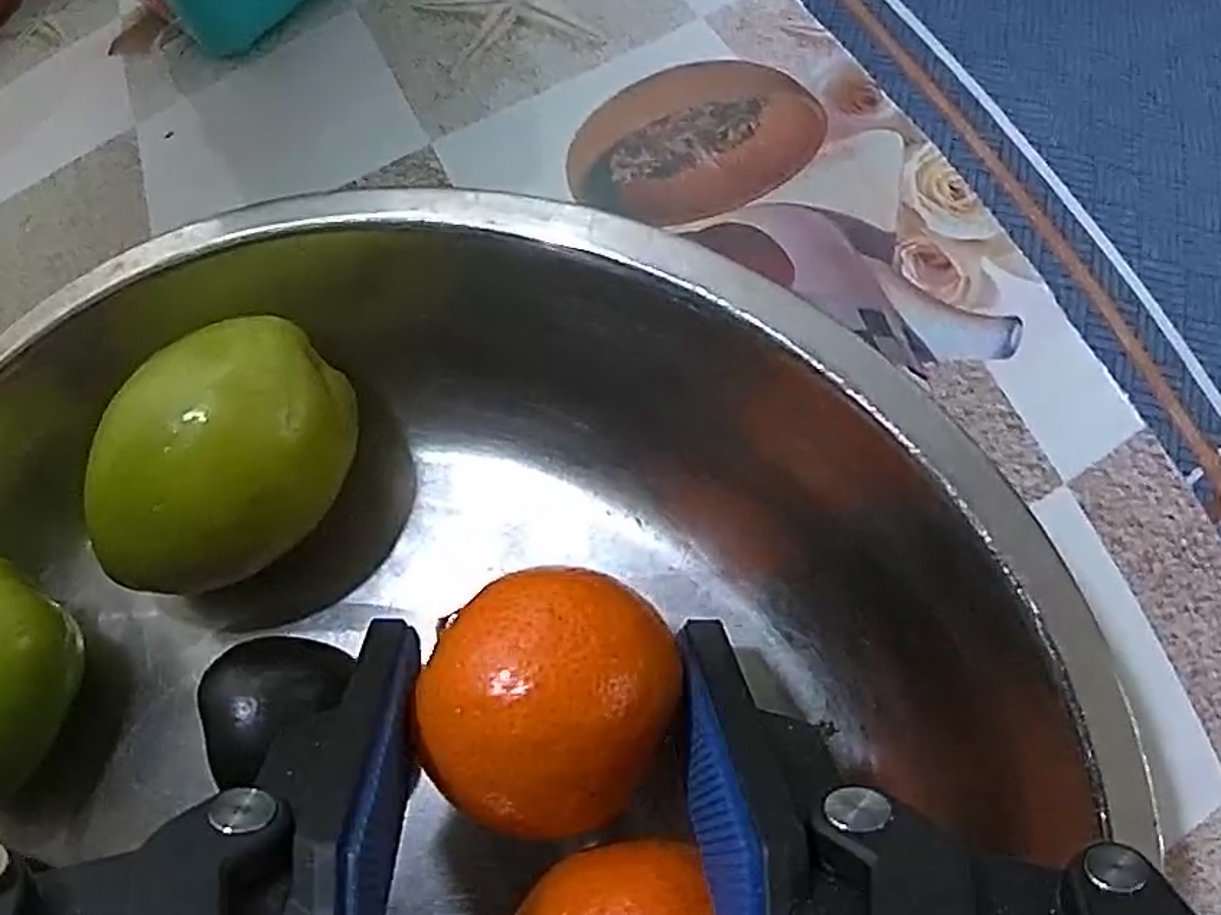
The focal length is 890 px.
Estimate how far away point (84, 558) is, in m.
0.15
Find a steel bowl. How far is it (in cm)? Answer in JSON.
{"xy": [577, 386], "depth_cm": 13.6}
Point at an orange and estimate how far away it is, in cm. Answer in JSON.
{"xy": [552, 686], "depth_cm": 9.6}
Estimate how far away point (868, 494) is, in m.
0.11
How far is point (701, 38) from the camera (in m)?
0.18
